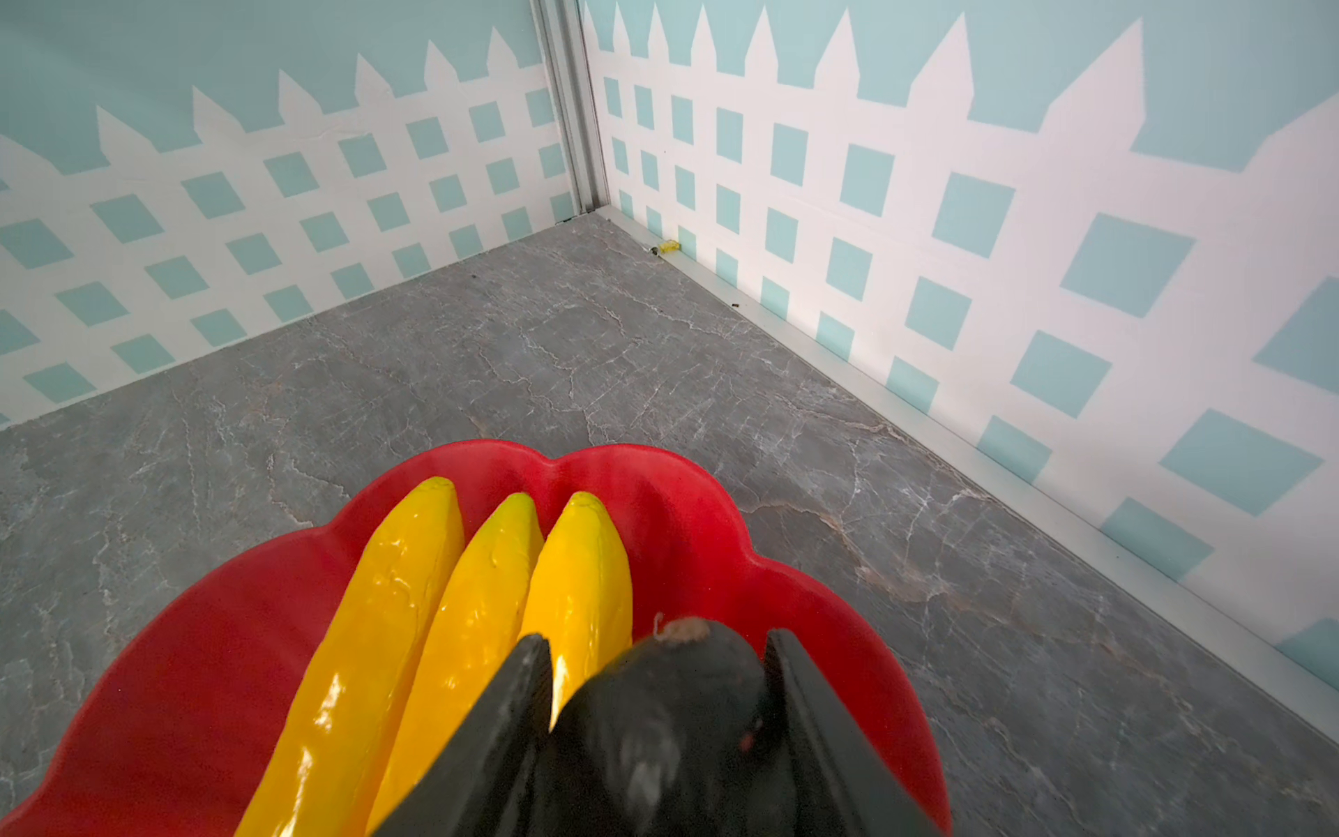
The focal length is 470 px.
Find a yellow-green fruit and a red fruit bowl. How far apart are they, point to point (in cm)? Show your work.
Yellow-green fruit: pixel (314, 797), depth ≈ 12.5 cm
Red fruit bowl: pixel (160, 759), depth ≈ 14.5 cm
Gap in the image plane ≈ 6.2 cm
Depth gap = 14.5 - 12.5 = 2.0 cm
Total distance = √(gap in the image plane² + depth gap²) = √(6.2² + 2.0²) = 6.5 cm
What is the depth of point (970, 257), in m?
0.225
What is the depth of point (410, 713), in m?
0.136
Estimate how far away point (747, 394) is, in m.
0.277
